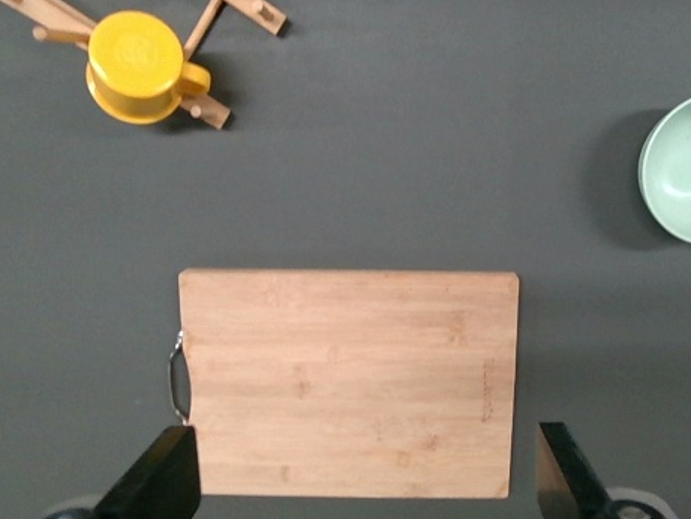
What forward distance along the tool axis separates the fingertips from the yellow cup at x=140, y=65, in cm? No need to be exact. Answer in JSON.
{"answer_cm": 29}
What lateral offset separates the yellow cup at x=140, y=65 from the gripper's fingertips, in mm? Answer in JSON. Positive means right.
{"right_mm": -194}
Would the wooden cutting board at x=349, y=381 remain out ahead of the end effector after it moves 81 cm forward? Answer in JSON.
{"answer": false}
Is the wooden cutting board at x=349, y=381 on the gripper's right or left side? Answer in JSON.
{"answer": "left"}
